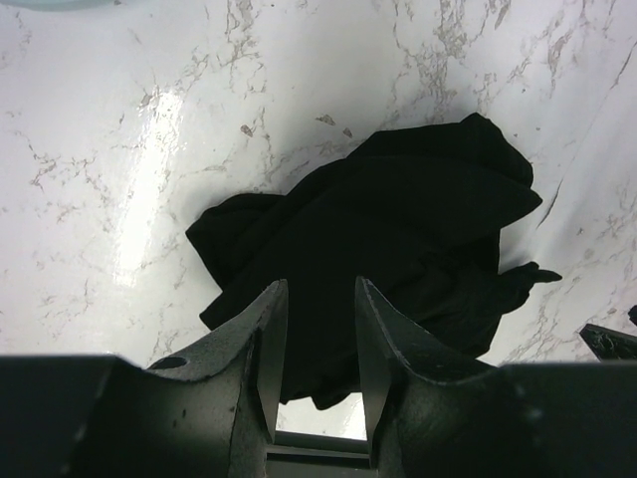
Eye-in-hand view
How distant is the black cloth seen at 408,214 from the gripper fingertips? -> Roughly 14.3 cm.
